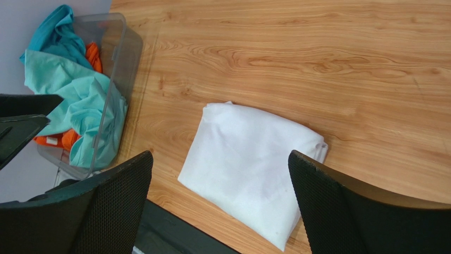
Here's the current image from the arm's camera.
From the hand's current position, the cloth at x=235, y=172 is to the right.
The along-axis distance from the fingertips to the cloth at x=235, y=172 works out to 0.113 metres.
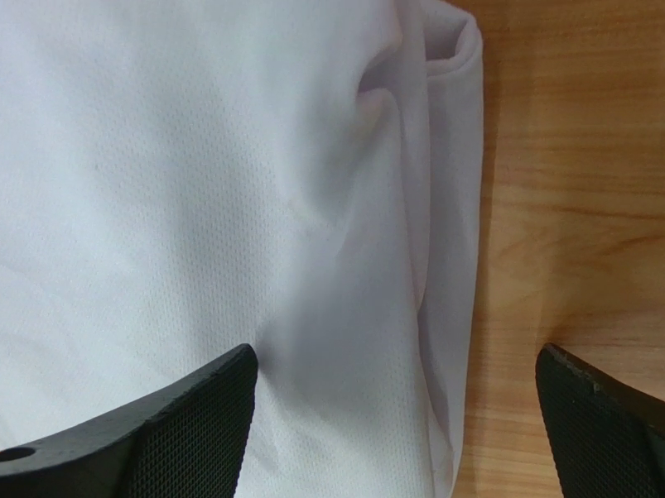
From the hand's current position, the cloth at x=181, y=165 is to the left.
The along-axis distance from the fingertips to the cloth works out to 0.019 metres.
